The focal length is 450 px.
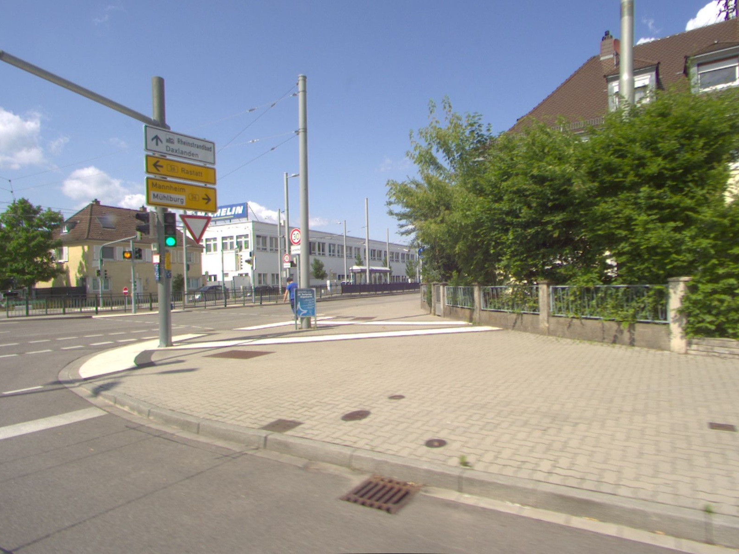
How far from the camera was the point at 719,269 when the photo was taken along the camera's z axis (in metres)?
6.98

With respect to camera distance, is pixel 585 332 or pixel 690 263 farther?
pixel 585 332

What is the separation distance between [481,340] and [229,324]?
10.7 meters

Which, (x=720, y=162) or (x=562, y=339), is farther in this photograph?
(x=562, y=339)

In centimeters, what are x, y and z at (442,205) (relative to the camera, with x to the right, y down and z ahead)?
(212, -199, 1302)

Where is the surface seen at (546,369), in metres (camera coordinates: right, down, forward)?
(2.70, 1.36, 6.78)

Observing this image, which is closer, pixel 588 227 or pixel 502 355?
pixel 502 355

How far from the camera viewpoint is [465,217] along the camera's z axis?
44.4ft

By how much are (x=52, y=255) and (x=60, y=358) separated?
3846 centimetres

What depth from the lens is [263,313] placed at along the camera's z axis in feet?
75.1

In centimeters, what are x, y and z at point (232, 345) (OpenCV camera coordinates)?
(-332, 159, 1113)

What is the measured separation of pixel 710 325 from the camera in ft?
22.9

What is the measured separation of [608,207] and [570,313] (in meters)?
2.65

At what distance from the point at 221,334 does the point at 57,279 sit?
4230 cm

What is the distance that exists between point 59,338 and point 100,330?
82.1 inches

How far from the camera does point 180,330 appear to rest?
15.4 meters

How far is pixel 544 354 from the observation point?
804 cm

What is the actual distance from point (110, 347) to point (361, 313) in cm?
1117

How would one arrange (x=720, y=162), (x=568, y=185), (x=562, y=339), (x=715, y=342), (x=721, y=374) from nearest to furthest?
(x=721, y=374), (x=715, y=342), (x=720, y=162), (x=568, y=185), (x=562, y=339)

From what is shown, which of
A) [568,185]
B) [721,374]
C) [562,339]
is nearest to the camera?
[721,374]

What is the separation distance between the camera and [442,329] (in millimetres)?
12753

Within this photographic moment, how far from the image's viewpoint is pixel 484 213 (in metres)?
11.1

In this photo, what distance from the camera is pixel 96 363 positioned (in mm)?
9226
